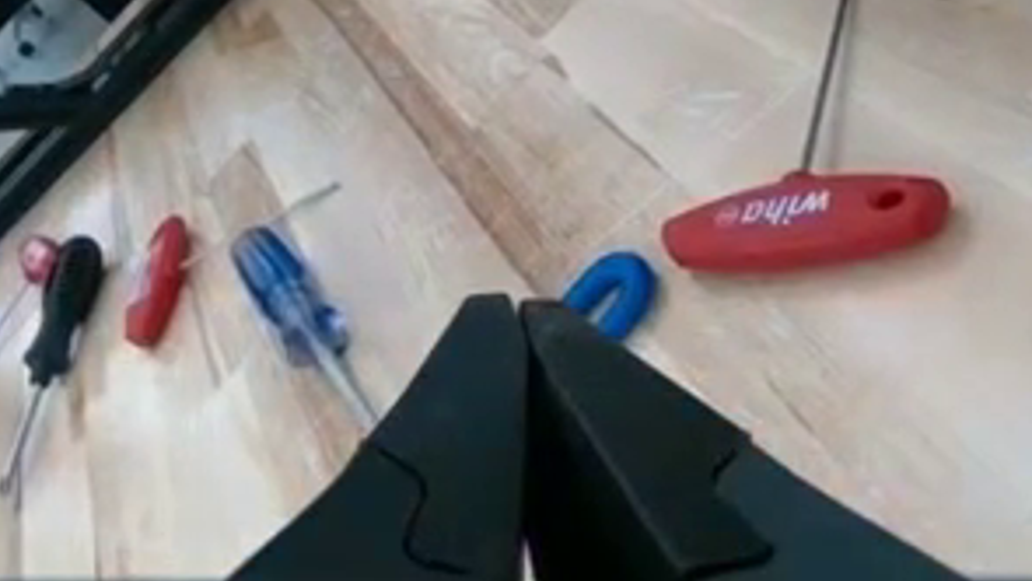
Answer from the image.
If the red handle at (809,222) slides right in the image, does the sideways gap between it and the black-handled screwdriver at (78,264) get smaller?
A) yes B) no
B
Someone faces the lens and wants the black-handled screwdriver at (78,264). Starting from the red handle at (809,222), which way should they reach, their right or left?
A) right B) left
A
